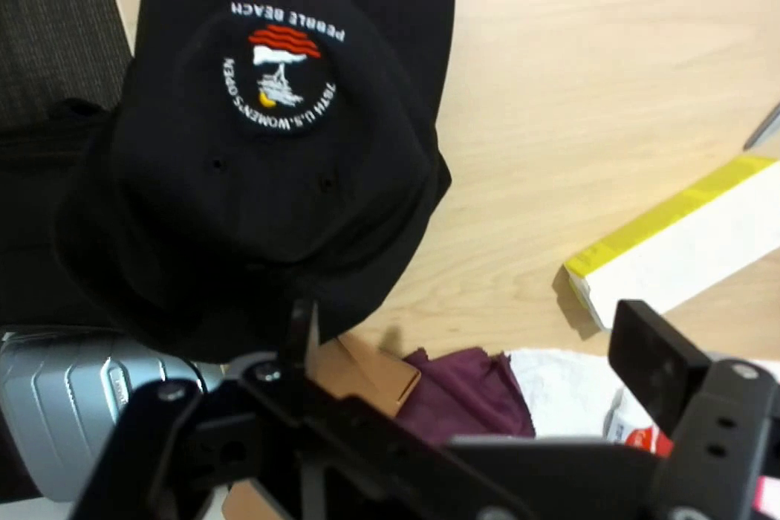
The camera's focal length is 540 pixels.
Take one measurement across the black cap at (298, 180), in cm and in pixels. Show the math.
Real size ≈ 20.4 cm
Edges: (77, 180), (449, 180)
Size in pixels = 449 - 77 = 372 px
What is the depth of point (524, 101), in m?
0.331
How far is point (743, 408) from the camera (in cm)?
9.8
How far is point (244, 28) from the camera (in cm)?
24.4
